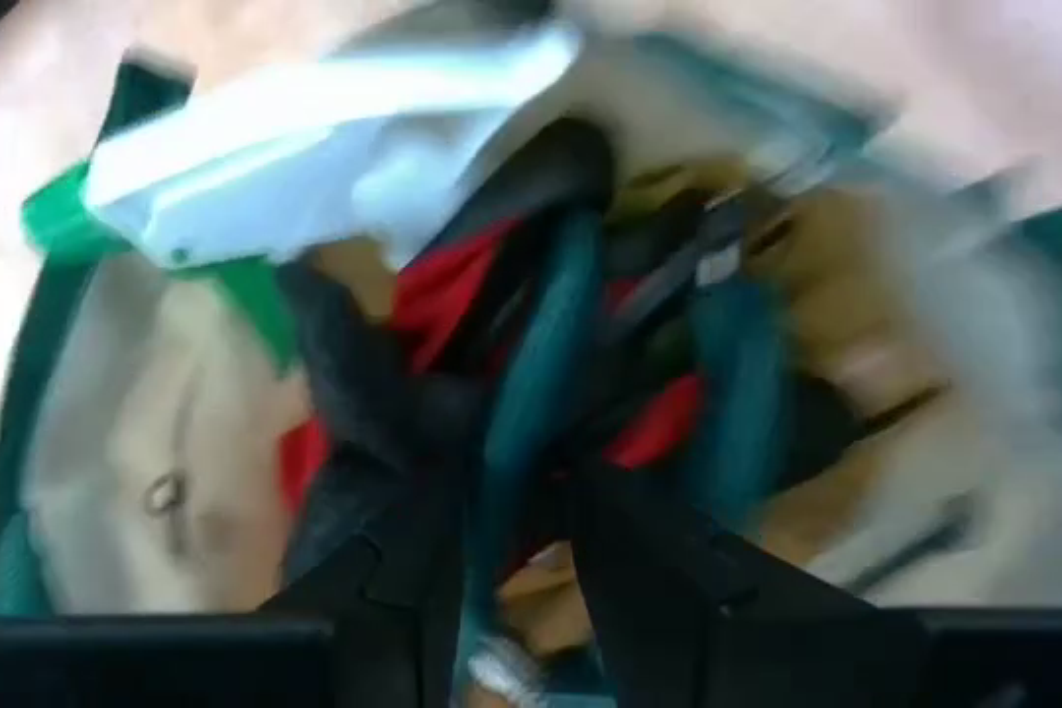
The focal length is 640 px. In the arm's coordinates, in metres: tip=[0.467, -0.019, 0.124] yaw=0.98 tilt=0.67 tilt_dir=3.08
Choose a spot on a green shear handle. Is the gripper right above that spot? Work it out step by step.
Green shear handle: pixel (514, 494)
Where the gripper would land: (508, 471)
Gap right in the image ≈ 0.000 m
Gap up in the image ≈ -0.004 m
Image right, in the arm's axes = (cos(yaw), sin(yaw)) = (cos(0.98), sin(0.98)) = (0.557, 0.830)
Image up, in the arm's axes = (-sin(yaw), cos(yaw)) = (-0.830, 0.557)
Move = gap right × image right + gap up × image up = 0.000 × (0.557, 0.830) + (-0.004) × (-0.830, 0.557) = (0.003, -0.002) m
New position = tip + move = (0.467, -0.019) + (0.003, -0.002) = (0.470, -0.021) m
Distance to move = √(0.003² + (-0.002)²) = 0.004 m
Lined up (within 0.02 m)? 0.004 < 0.02, so yes
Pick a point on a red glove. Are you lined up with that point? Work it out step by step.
Red glove: pixel (441, 286)
Where the gripper would land: (508, 471)
Gap right in the image ≈ -0.013 m
Gap up in the image ≈ 0.035 m
Image right, in the arm's axes = (cos(yaw), sin(yaw)) = (cos(0.98), sin(0.98)) = (0.557, 0.830)
Image up, in the arm's axes = (-sin(yaw), cos(yaw)) = (-0.830, 0.557)
Move = gap right × image right + gap up × image up = -0.013 × (0.557, 0.830) + 0.035 × (-0.830, 0.557) = (-0.036, 0.009) m
New position = tip + move = (0.467, -0.019) + (-0.036, 0.009) = (0.431, -0.010) m
Distance to move = √((-0.036)² + 0.009²) = 0.037 m
Lined up (within 0.02 m)? 0.037 ≥ 0.02, so no
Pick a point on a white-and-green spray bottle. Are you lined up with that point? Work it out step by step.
White-and-green spray bottle: pixel (329, 146)
Where the gripper would land: (508, 471)
Gap right in the image ≈ -0.021 m
Gap up in the image ≈ 0.052 m
Image right, in the arm's axes = (cos(yaw), sin(yaw)) = (cos(0.98), sin(0.98)) = (0.557, 0.830)
Image up, in the arm's axes = (-sin(yaw), cos(yaw)) = (-0.830, 0.557)
Move = gap right × image right + gap up × image up = -0.021 × (0.557, 0.830) + 0.052 × (-0.830, 0.557) = (-0.055, 0.012) m
New position = tip + move = (0.467, -0.019) + (-0.055, 0.012) = (0.412, -0.007) m
Distance to move = √((-0.055)² + 0.012²) = 0.056 m
Lined up (within 0.02 m)? 0.056 ≥ 0.02, so no
